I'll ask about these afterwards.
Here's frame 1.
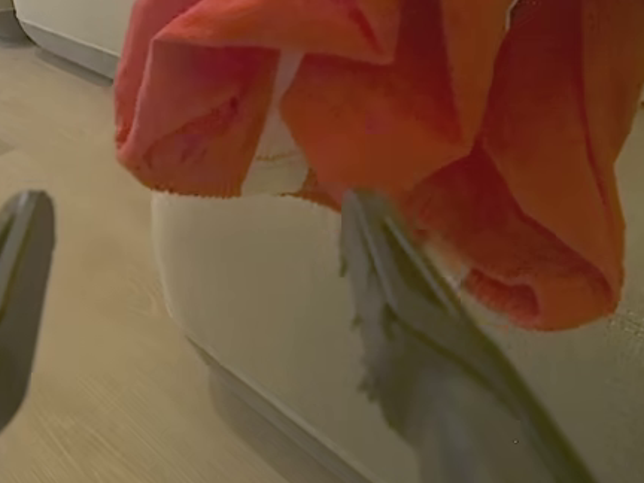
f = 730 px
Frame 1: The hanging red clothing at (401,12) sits 6 inches from the camera.
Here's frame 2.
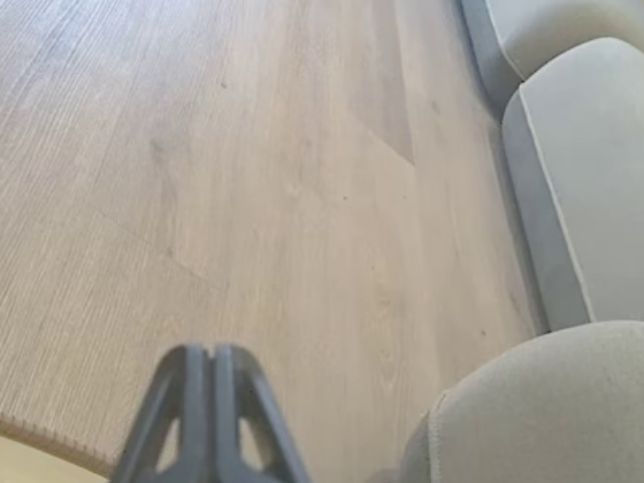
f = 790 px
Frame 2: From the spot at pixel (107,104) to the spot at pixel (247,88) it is 13 inches.
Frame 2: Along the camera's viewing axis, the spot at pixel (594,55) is 69 inches out.
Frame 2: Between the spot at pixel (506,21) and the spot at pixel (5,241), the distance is 64 inches.
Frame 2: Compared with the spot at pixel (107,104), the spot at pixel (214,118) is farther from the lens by 6 inches.
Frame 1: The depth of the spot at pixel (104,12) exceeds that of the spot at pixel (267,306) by 31 inches.
